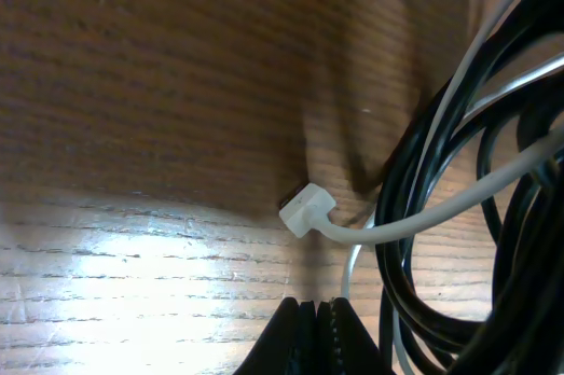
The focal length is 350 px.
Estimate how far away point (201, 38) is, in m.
0.083
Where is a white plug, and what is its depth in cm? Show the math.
Location: (315, 197)
Opposite edges: (287, 226), (326, 191)
Apparent size = √((326 - 287)² + (226 - 191)²) = 52 px
True size ≈ 1.7 cm
Distance = focal length × true size / apparent size = 350 × 1.7 / 52 = 11.4 cm
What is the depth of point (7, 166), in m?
0.075
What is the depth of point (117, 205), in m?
0.089
